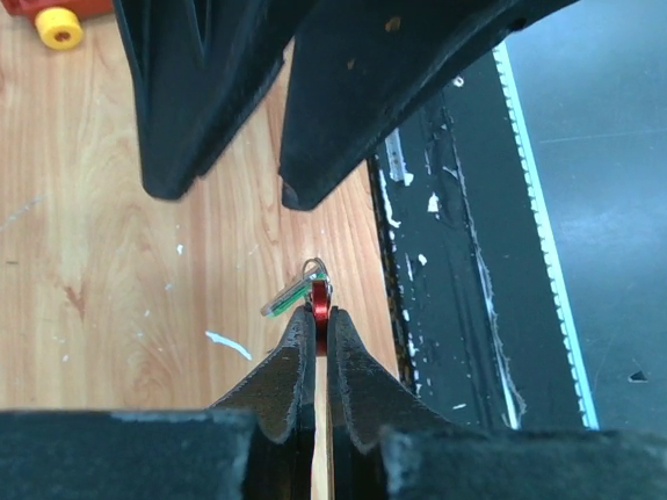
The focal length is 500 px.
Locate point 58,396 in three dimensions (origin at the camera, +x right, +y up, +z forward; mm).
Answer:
(-167, -89, 298)

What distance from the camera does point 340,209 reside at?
36.2 centimetres

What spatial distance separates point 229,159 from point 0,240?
0.155m

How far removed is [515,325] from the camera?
36.1 cm

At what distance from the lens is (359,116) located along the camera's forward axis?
140 mm

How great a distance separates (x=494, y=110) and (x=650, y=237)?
161 millimetres

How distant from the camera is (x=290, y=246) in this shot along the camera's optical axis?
1.142 feet

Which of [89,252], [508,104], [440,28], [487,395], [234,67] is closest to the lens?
[234,67]

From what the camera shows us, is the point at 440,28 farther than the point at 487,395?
No

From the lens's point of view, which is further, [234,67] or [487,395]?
[487,395]

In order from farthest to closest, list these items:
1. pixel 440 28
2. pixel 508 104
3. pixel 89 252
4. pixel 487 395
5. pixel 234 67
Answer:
pixel 508 104
pixel 487 395
pixel 89 252
pixel 440 28
pixel 234 67

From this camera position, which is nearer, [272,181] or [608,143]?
[272,181]

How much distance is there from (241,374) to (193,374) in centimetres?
3.1

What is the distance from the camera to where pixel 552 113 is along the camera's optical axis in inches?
16.40

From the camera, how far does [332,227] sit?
14.06 inches

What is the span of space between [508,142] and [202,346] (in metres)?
0.279

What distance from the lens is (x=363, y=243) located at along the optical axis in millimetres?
359

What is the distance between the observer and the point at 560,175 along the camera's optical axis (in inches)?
15.84

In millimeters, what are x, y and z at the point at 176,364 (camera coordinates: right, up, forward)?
(-99, -73, 315)

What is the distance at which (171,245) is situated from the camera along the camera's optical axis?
333mm

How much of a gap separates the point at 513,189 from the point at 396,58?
290 millimetres

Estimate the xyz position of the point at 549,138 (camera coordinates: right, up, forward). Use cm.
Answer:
(17.5, 9.0, 40.9)

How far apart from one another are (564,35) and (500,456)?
492mm
